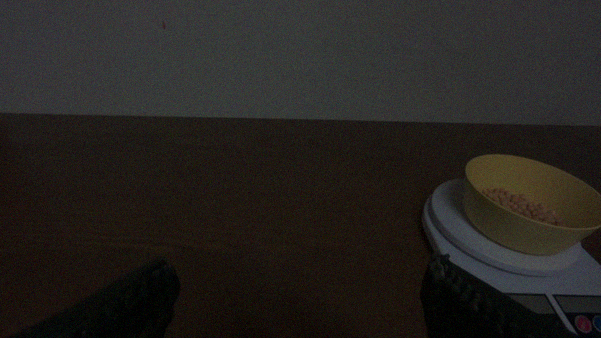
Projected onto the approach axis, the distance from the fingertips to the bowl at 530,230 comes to 13.7cm.
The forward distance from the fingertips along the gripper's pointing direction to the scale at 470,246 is 15.9cm.
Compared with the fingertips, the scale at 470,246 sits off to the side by 16.1cm to the right.
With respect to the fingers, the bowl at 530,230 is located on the right.
